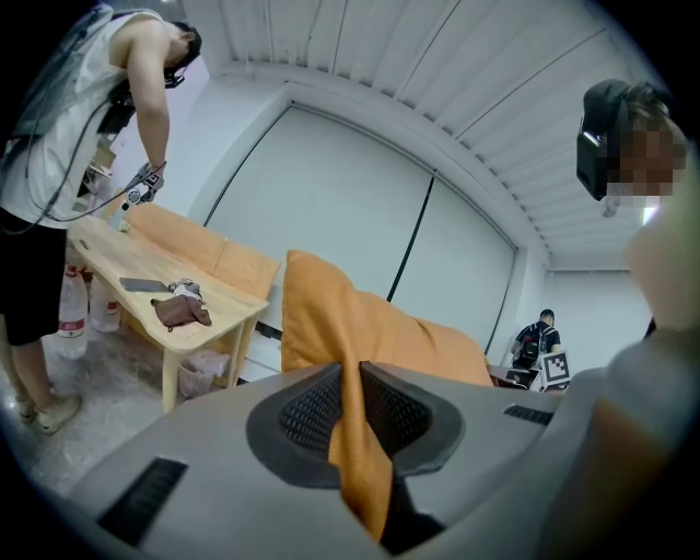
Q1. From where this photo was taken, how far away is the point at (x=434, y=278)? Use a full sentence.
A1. The range from the camera to the point at (x=434, y=278) is 1507 mm.

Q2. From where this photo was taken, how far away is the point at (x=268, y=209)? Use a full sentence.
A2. The range from the camera to the point at (x=268, y=209) is 1220 mm.

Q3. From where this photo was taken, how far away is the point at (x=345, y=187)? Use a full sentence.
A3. The range from the camera to the point at (x=345, y=187) is 1334 mm.

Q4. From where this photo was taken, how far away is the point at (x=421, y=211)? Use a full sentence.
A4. The range from the camera to the point at (x=421, y=211) is 1480 mm.

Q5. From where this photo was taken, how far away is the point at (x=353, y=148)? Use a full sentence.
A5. The range from the camera to the point at (x=353, y=148) is 1342 mm.

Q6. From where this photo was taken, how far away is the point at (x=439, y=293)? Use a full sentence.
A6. The range from the camera to the point at (x=439, y=293) is 1521 mm.

